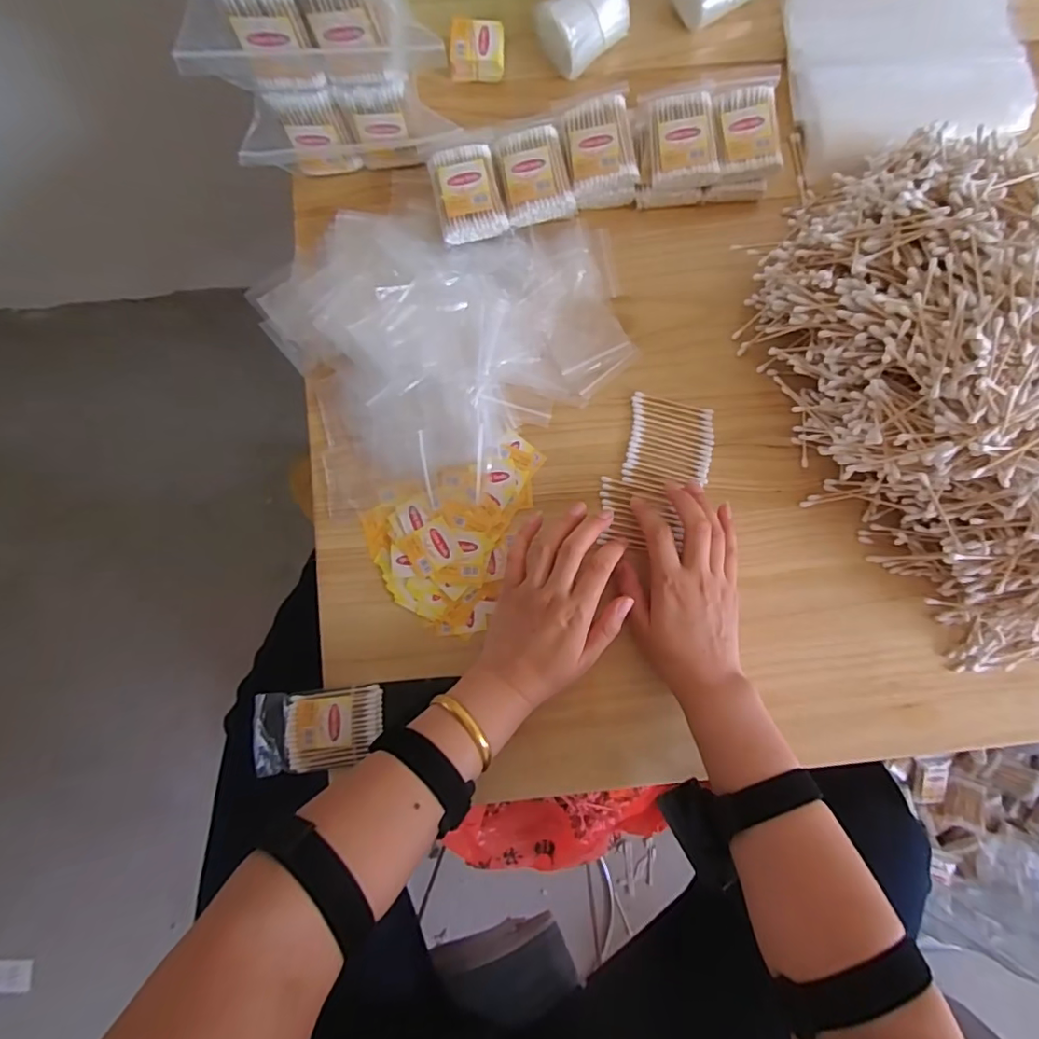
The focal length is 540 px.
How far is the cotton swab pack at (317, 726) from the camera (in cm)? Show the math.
Endpoints: (252, 736), (382, 726)
Actual span ~ 10.7 cm
Span in the image = sqrt((382 - 252)**2 + (736 - 726)**2) = 130 px
Depth = focal length * actual span / span in the image = 540 * 10.7 / 130 = 44.4 cm
